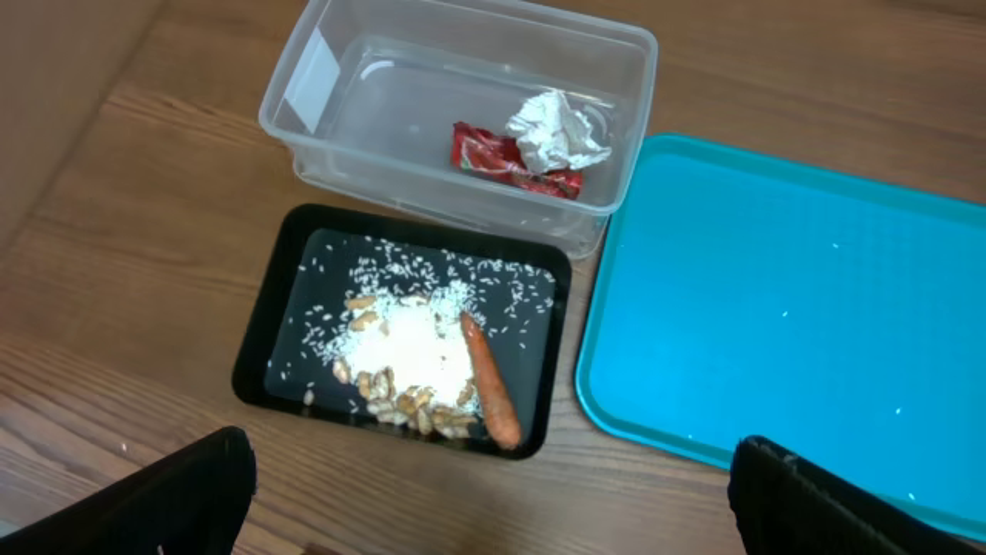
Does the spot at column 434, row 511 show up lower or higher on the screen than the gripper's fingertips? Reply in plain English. The spot at column 434, row 511 is lower in the photo.
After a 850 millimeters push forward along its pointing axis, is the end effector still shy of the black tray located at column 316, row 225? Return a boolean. false
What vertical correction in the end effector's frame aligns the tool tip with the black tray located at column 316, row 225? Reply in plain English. The gripper should go 98 millimeters down.
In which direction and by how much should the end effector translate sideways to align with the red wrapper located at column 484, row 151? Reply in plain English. 10 millimeters left or so.
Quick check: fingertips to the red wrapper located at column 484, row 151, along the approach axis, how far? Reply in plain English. It's 423 millimeters.
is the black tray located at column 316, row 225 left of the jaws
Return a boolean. true
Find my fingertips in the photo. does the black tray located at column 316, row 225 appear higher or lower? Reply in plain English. In the photo, the black tray located at column 316, row 225 appears higher than the fingertips.
